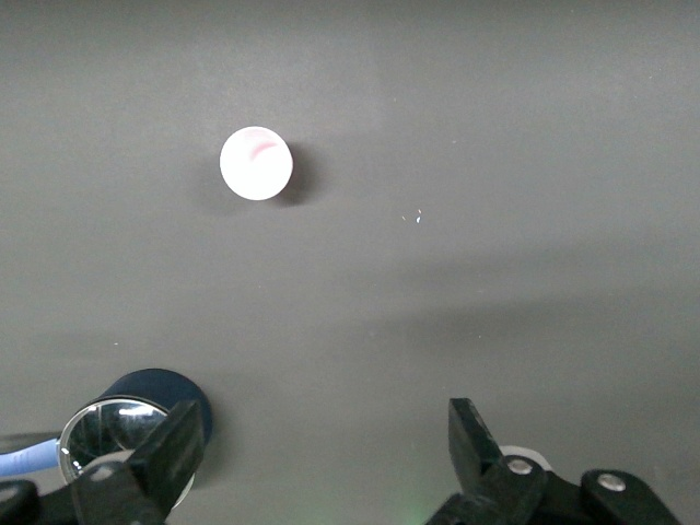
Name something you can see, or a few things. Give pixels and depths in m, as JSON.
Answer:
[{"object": "dark blue pot", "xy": [153, 392], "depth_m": 0.557}, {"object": "pink cup", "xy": [256, 164], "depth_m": 0.471}]

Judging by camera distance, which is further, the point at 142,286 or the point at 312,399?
the point at 312,399

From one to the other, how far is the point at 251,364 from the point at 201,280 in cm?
13.7

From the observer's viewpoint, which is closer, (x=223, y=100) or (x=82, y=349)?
(x=223, y=100)

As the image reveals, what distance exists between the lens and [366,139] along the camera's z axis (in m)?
0.523

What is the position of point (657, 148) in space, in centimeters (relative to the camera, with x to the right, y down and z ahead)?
(37.9, -14.8, 52.3)

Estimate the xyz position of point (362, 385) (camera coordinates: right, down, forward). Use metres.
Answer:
(0.012, 0.169, 0.603)

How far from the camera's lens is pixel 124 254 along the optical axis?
1.835 ft

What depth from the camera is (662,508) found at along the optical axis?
0.090 m

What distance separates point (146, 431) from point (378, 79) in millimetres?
534

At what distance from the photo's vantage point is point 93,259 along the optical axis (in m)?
0.561

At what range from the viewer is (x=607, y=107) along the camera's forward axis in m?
0.512

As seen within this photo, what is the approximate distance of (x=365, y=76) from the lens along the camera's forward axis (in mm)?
506

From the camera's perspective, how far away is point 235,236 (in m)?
0.554

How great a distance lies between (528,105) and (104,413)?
66.0cm

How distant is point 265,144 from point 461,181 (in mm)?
244

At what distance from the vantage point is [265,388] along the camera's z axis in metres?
0.605

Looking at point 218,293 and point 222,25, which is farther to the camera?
point 218,293
